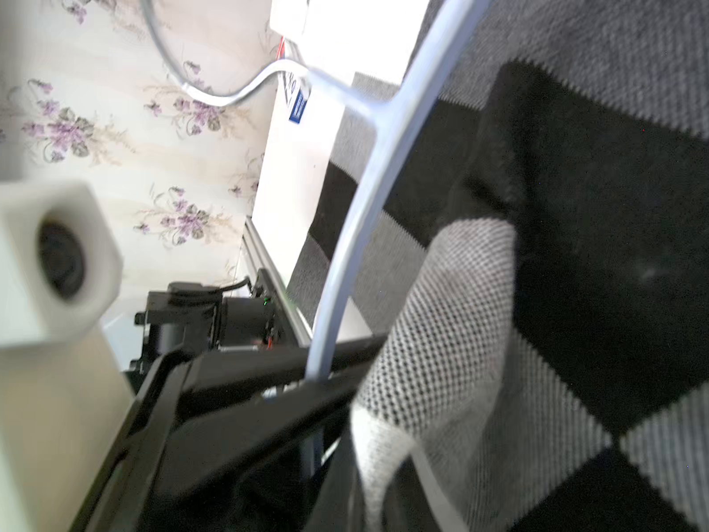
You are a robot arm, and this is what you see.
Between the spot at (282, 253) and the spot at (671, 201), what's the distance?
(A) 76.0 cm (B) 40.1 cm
B
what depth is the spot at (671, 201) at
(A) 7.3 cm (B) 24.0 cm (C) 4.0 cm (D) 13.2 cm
A
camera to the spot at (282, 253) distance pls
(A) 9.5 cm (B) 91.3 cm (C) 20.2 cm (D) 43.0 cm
D
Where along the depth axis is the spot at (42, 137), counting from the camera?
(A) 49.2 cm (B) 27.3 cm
A
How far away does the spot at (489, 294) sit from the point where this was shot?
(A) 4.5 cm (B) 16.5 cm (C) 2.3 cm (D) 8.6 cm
D
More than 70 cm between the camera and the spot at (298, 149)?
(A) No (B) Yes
A
